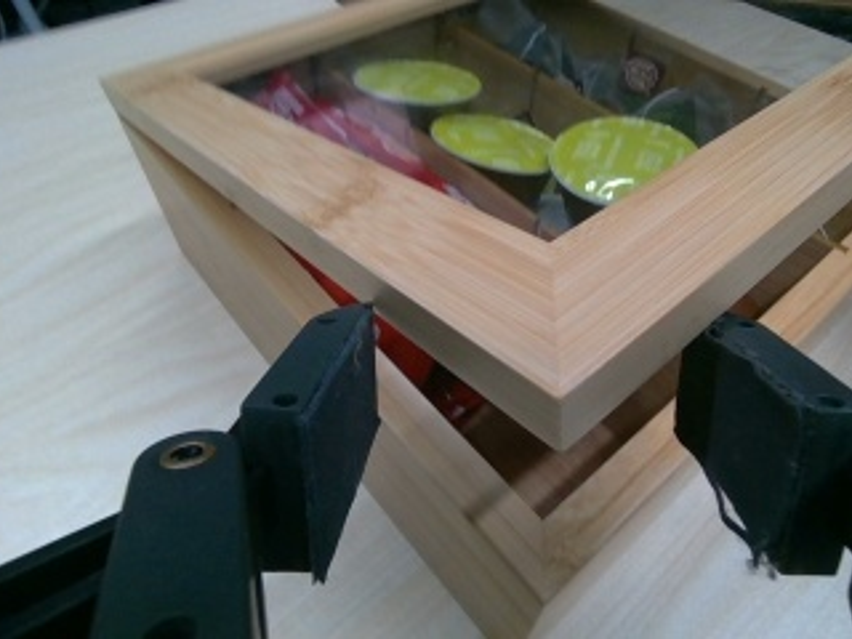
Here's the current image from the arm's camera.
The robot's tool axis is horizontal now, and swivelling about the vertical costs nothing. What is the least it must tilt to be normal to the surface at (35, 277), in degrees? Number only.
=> 90
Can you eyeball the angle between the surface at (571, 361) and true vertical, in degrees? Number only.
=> 82
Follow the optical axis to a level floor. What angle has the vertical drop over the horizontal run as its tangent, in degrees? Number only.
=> 50
